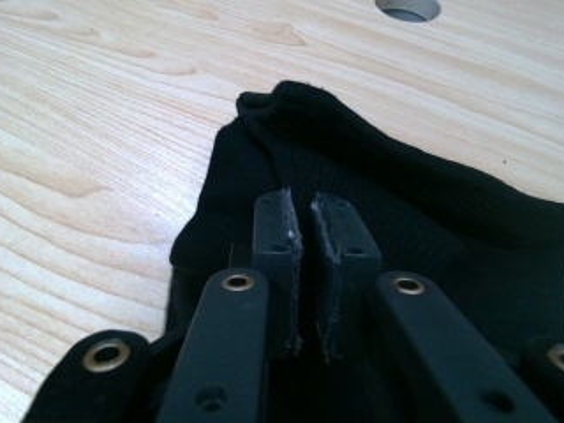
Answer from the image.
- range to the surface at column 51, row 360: 13.9 centimeters
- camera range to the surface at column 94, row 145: 19.9 centimeters
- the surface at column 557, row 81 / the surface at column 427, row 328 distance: 26.2 centimeters
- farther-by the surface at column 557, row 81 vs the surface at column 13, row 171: 6.2 centimeters
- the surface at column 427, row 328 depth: 6.1 centimeters
